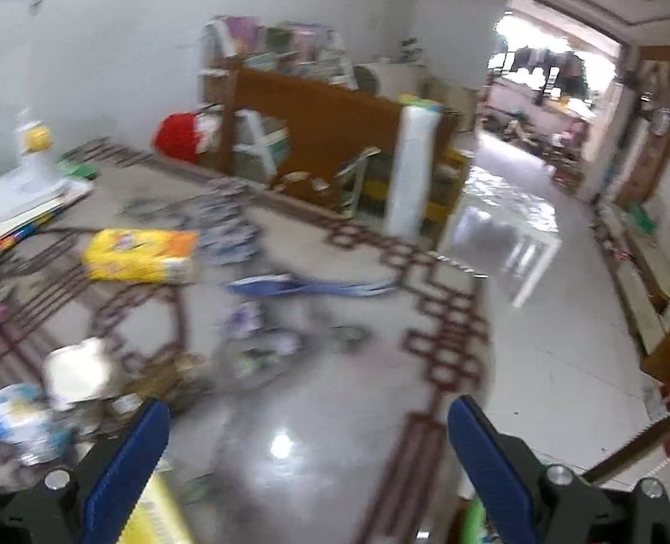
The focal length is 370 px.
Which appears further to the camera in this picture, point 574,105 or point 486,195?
point 574,105

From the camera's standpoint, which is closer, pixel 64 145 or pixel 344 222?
pixel 344 222

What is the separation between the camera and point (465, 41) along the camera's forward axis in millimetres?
2832

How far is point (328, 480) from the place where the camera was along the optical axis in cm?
26.0

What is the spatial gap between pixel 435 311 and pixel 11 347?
49.8 cm

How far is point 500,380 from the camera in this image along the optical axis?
1.36 meters

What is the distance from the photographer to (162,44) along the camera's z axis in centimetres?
78.3

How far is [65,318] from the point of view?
12.73 inches

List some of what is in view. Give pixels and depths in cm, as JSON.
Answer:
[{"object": "crumpled white wad", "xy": [79, 372], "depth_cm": 20.3}, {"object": "yellow packet", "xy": [142, 255], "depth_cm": 37.5}, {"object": "blue strip", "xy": [307, 285], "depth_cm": 44.2}]

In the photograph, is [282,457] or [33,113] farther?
[33,113]

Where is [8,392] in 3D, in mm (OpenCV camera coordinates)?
(-281, 99, 213)

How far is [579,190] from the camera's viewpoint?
3.83m

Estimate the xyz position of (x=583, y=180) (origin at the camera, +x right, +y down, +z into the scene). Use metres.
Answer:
(3.094, -1.184, 3.764)

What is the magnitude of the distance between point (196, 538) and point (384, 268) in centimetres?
38.9

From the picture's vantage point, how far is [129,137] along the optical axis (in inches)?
33.08

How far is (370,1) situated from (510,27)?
3.78 meters

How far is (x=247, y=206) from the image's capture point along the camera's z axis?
0.56 m

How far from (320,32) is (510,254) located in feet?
5.66
